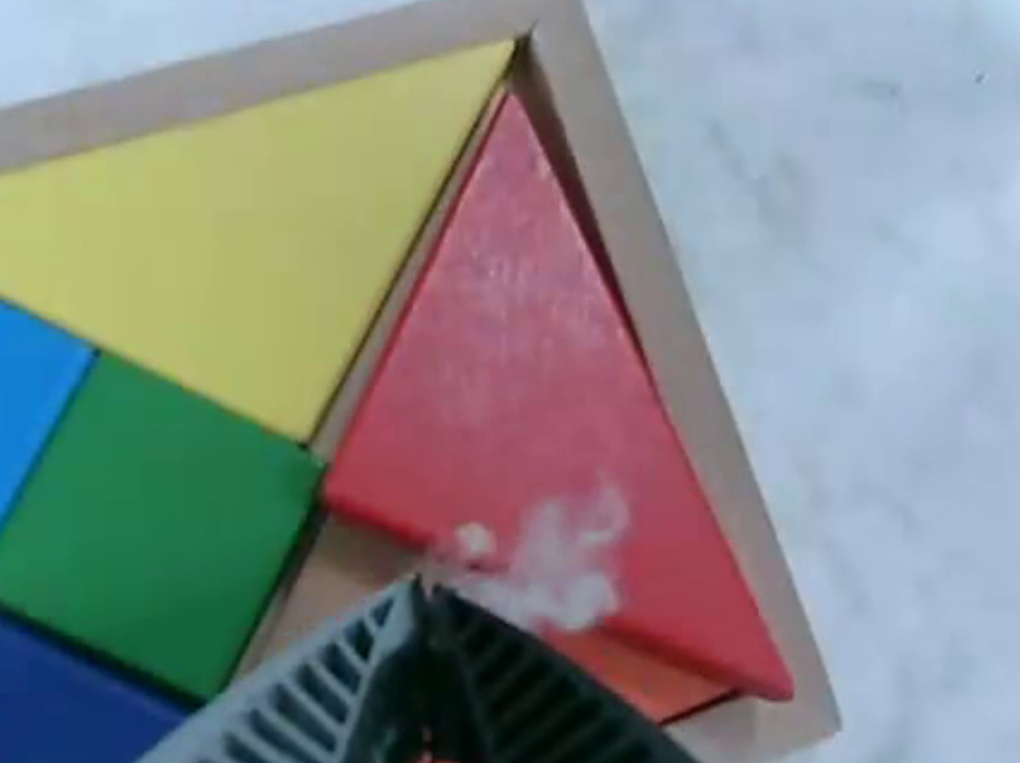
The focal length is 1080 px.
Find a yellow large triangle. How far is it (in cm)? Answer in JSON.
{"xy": [226, 250], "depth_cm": 15.7}
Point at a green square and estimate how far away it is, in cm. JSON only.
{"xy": [150, 531], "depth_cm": 14.9}
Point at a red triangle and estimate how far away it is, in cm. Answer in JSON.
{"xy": [507, 401], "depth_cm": 15.3}
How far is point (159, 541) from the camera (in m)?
0.149
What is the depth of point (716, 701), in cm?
15.4
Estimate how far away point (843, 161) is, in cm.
17.8
